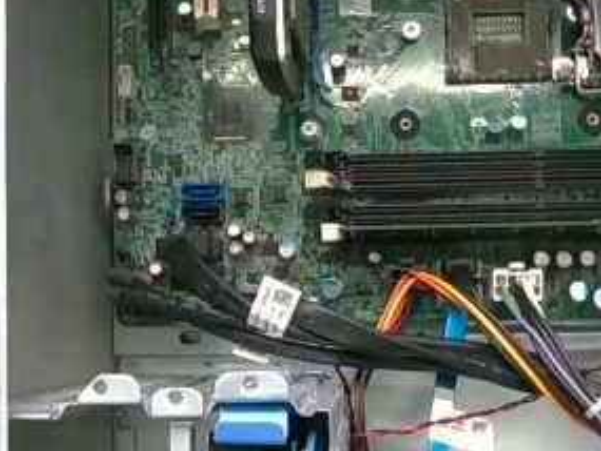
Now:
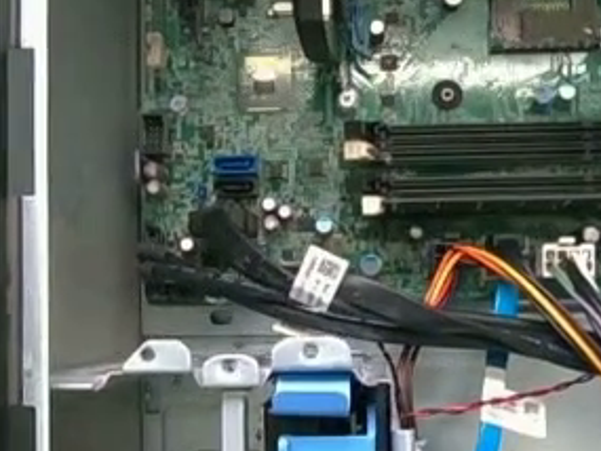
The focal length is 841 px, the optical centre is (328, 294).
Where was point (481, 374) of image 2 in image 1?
[431, 394]
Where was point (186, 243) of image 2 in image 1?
[155, 267]
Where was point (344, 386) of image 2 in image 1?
[282, 417]
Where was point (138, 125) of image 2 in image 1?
[108, 154]
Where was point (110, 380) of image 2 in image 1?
[67, 410]
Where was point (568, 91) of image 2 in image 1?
[520, 121]
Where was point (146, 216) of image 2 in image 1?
[117, 241]
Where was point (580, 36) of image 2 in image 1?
[532, 68]
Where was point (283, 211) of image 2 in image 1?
[248, 237]
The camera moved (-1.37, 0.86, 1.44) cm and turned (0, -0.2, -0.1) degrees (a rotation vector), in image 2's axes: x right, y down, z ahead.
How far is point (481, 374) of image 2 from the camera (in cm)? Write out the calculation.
Same point in image 1: (431, 394)
Lens distortion: small
With the camera's turn undone = (431, 394) rotated by (0, 0.2, 0.1) degrees = (434, 394)
Parallax in x = 434 − 481 = -47 px
Pixels from centre = 434 − 328 = 106 px
Depth = (focal length × move right − pixels from centre × move ahead) ÷ parallax = (841 × (-1.37) − 106 × 1.44) ÷ (-47) = (-1152.17 − 152.64) ÷ (-47) = -1304.81 ÷ (-47) = 27.8 cm
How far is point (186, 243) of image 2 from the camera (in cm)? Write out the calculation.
Same point in image 1: (155, 267)
Lens distortion: small
With the camera's turn undone = (155, 267) rotated by (0, 0.2, 0.1) degrees = (158, 267)
Parallax in x = 158 − 186 = -28 px
Pixels from centre = 158 − 328 = -170 px
Depth = (focal length × move right − pixels from centre × move ahead) ÷ parallax = (841 × (-1.37) − (-170) × 1.44) ÷ (-28) = (-1152.17 − (-244.8)) ÷ (-28) = -907.37 ÷ (-28) = 32.4 cm
